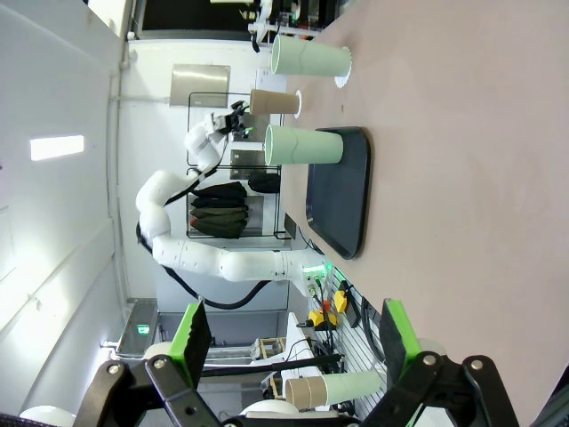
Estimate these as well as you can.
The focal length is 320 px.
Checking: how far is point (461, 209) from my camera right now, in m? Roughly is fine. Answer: approximately 0.34 m
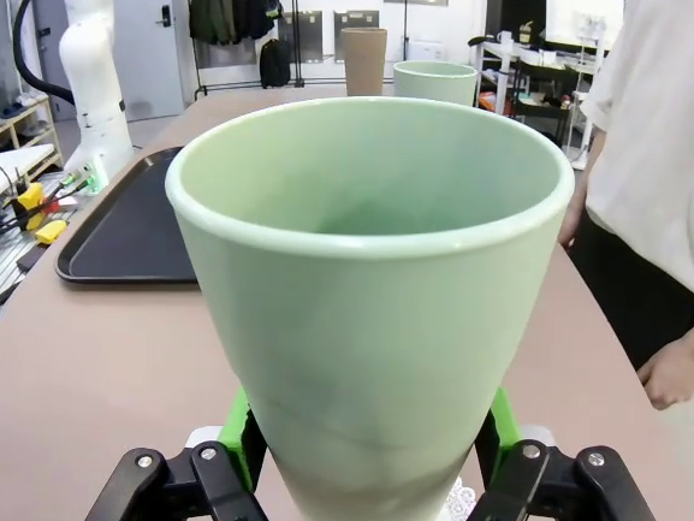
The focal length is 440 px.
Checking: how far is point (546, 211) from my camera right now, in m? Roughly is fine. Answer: approximately 0.06 m
